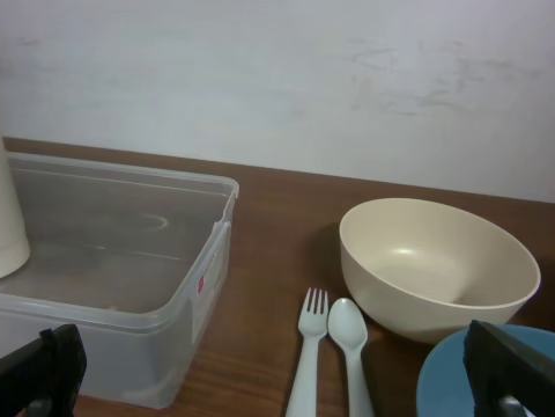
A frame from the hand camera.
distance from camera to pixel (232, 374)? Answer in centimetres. about 28.3 cm
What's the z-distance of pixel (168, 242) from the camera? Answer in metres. about 0.390 m
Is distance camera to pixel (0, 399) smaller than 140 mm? yes
